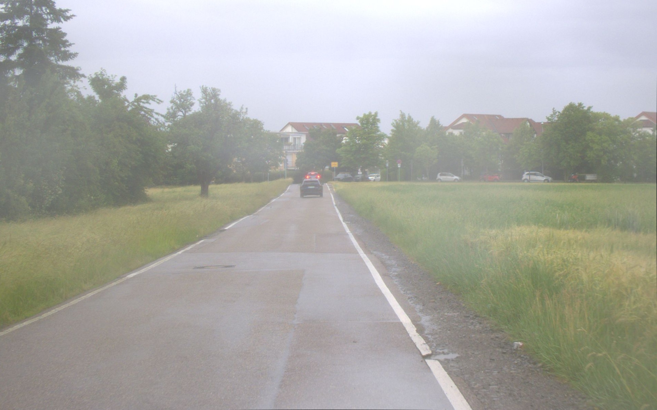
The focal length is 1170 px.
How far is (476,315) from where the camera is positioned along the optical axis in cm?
1331

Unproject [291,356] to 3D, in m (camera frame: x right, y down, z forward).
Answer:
(-0.31, 1.38, 10.47)

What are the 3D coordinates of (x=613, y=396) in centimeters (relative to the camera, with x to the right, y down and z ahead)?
(187, 127, 762)

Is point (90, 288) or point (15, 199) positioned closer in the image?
point (90, 288)

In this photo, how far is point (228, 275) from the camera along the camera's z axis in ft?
64.0

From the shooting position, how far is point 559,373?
9.12 m

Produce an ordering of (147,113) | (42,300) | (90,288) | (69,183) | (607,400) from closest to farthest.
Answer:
(607,400) → (42,300) → (90,288) → (69,183) → (147,113)

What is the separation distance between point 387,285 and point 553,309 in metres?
6.50

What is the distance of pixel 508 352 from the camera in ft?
33.8

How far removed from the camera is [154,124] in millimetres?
72003

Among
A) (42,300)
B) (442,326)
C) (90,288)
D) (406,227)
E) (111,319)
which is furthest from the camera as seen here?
(406,227)

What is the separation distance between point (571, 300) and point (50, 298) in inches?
345

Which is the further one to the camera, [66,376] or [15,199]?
[15,199]

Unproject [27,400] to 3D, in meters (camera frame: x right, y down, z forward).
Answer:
(-2.13, 1.41, 8.37)

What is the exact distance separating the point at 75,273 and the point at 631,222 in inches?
410

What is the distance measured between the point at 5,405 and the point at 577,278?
5.92 metres

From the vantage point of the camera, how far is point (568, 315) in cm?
998

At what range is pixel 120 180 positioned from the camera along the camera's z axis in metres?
68.3

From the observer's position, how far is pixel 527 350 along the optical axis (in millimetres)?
10319

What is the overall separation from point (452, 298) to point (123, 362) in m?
6.00

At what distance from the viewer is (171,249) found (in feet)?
91.3

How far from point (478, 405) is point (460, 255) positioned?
10181 millimetres

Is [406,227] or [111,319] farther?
[406,227]
